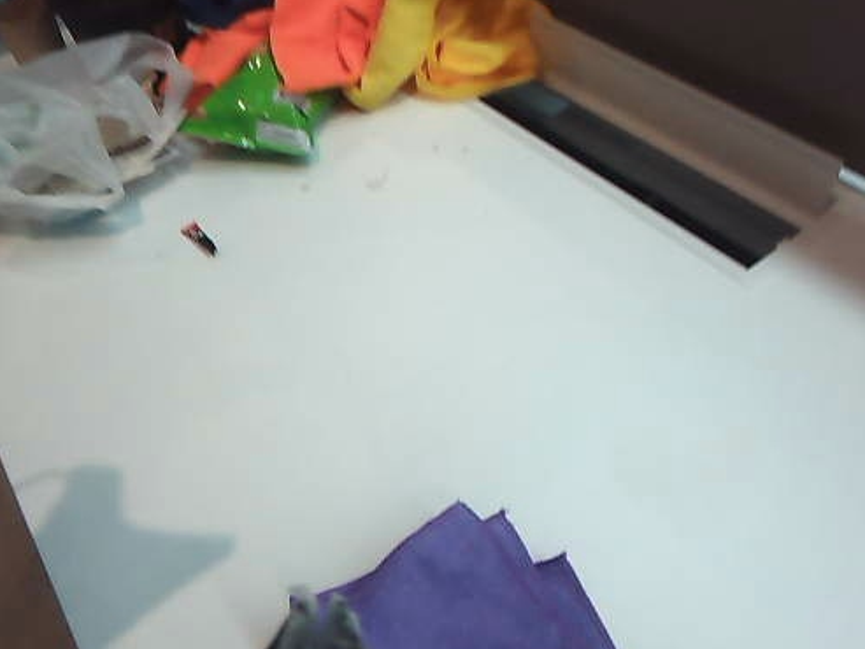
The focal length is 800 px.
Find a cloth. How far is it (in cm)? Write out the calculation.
Pixel: (325, 20)
Opposite edges: (273, 46), (377, 22)
Size in pixels = √((377 − 273)² + (46 − 22)²) = 107 px
Actual size ≈ 11.8 cm
Depth = focal length × actual size / size in pixels = 800 × 11.8 / 107 = 88.2 cm
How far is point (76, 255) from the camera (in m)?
0.773
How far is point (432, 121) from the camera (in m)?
0.845
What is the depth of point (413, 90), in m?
0.888
